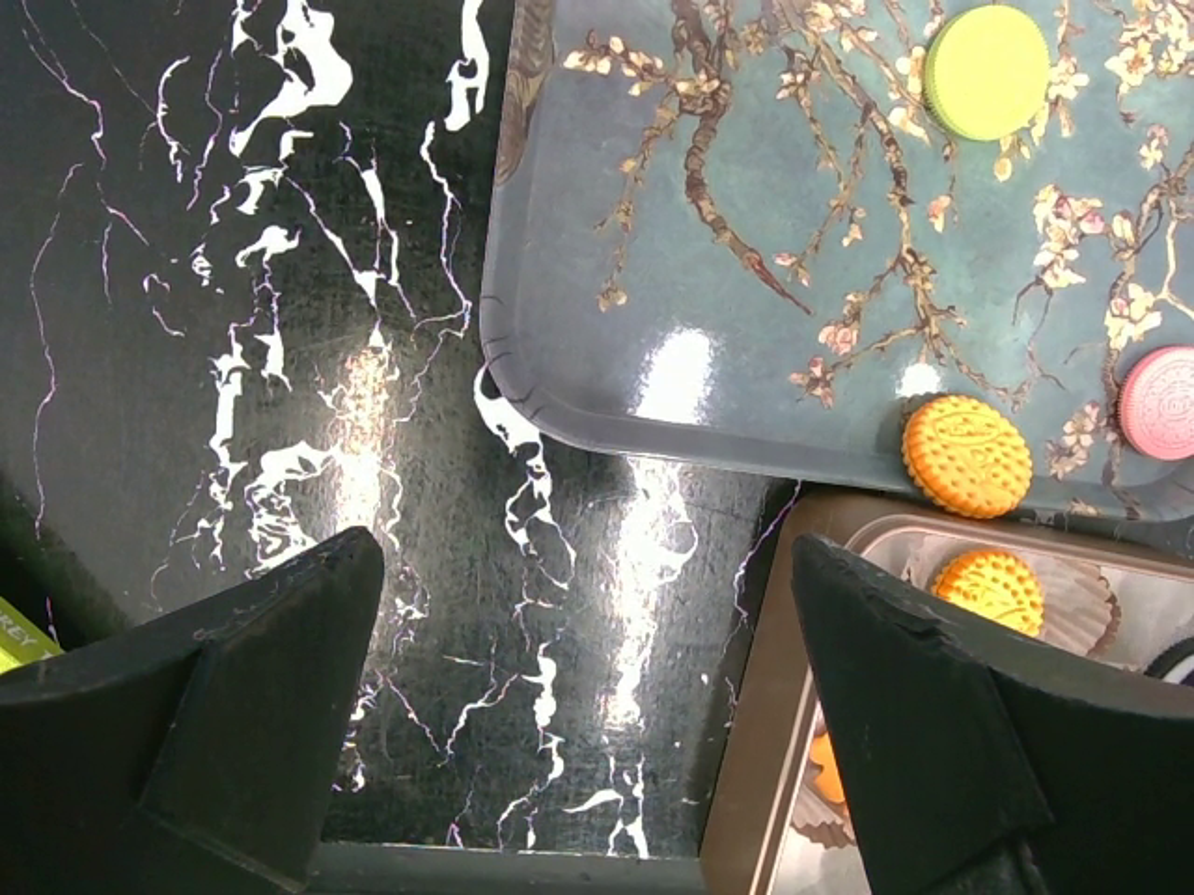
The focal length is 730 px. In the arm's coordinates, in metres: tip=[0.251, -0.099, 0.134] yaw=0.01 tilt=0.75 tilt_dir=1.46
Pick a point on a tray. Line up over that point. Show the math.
Tray: at (747, 317)
Where the gripper would land: (556, 464)
Error right in the picture ≈ 0.070 m
Error up in the picture ≈ 0.054 m
Picture right, in the arm's axes = (cos(yaw), sin(yaw)) = (cos(0.01), sin(0.01)) = (1.000, 0.010)
Picture up, in the arm's axes = (-sin(yaw), cos(yaw)) = (-0.010, 1.000)
Move = error right × picture right + error up × picture up = 0.070 × (1.000, 0.010) + 0.054 × (-0.010, 1.000) = (0.069, 0.055) m
Goal = tip + move = (0.251, -0.099) + (0.069, 0.055) = (0.320, -0.044) m
Length of the move = √(0.069² + 0.055²) = 0.088 m
Lined up already (within 0.02 m)? 0.088 ≥ 0.02, so no
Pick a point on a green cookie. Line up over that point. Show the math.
Green cookie: at (985, 71)
Where the gripper would land: (556, 464)
Error right in the picture ≈ 0.149 m
Error up in the picture ≈ 0.142 m
Picture right, in the arm's axes = (cos(yaw), sin(yaw)) = (cos(0.01), sin(0.01)) = (1.000, 0.010)
Picture up, in the arm's axes = (-sin(yaw), cos(yaw)) = (-0.010, 1.000)
Move = error right × picture right + error up × picture up = 0.149 × (1.000, 0.010) + 0.142 × (-0.010, 1.000) = (0.148, 0.143) m
Goal = tip + move = (0.251, -0.099) + (0.148, 0.143) = (0.399, 0.044) m
Length of the move = √(0.148² + 0.143²) = 0.206 m
Lined up already (within 0.02 m)? 0.206 ≥ 0.02, so no
